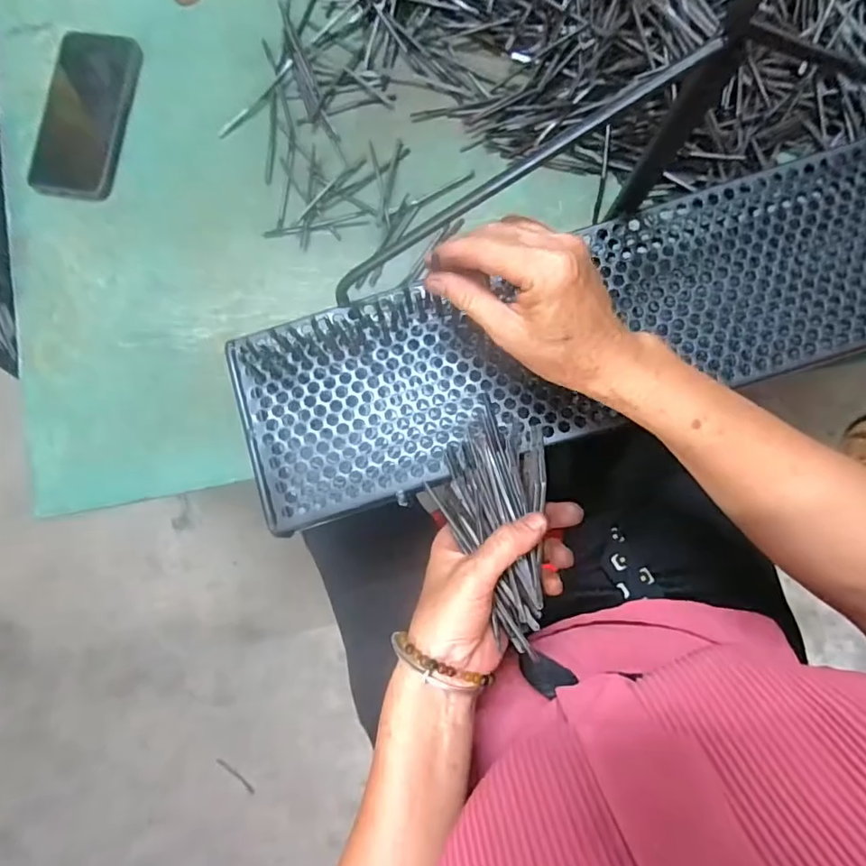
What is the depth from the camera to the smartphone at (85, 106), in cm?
48.9
